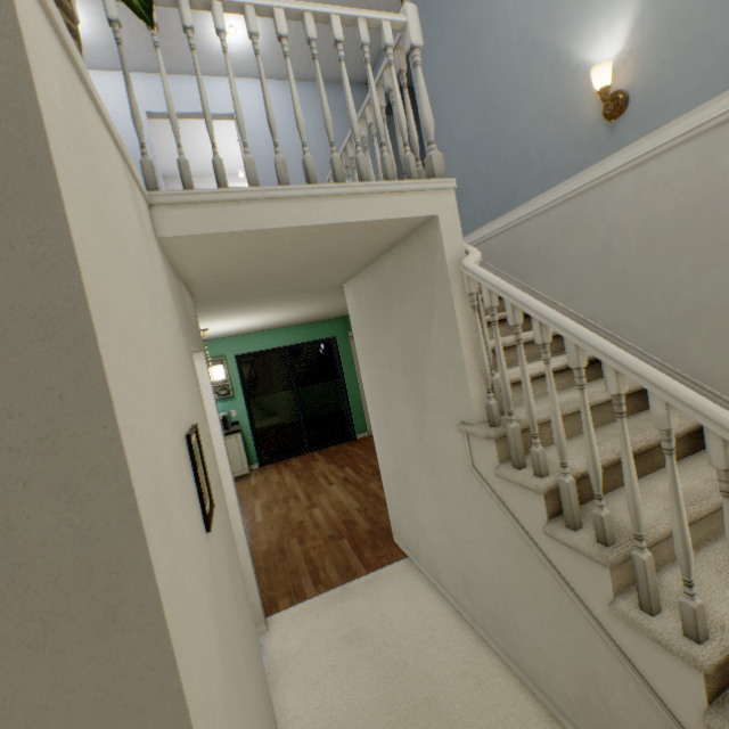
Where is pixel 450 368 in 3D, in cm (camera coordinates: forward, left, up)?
(199, -47, -2)

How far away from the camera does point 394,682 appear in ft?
6.88

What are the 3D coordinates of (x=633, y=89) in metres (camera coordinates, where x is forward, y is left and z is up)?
(1.98, -1.46, 1.49)

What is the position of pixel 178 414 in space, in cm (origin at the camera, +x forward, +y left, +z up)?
(104, 53, -14)

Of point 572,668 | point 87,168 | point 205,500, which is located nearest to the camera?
point 87,168

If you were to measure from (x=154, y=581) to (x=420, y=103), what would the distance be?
2164 millimetres

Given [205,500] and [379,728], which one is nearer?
[205,500]

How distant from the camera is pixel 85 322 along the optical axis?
528 mm

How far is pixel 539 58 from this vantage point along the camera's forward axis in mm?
2445

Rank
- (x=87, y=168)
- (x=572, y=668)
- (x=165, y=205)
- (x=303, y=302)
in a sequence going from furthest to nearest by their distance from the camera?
(x=303, y=302) → (x=572, y=668) → (x=165, y=205) → (x=87, y=168)

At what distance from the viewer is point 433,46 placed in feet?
11.1

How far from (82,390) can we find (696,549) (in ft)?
6.86

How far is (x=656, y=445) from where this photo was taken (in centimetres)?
172

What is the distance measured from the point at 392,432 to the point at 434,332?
1.20 m

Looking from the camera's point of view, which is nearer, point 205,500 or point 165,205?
point 205,500

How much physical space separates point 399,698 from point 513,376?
6.20 ft

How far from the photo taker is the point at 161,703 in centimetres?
56

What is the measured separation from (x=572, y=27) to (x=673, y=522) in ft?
9.09

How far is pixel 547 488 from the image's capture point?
4.92 feet

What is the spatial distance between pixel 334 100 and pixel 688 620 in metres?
5.50

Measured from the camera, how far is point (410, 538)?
3109mm

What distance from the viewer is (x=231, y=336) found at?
671 cm

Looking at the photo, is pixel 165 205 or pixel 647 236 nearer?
pixel 165 205
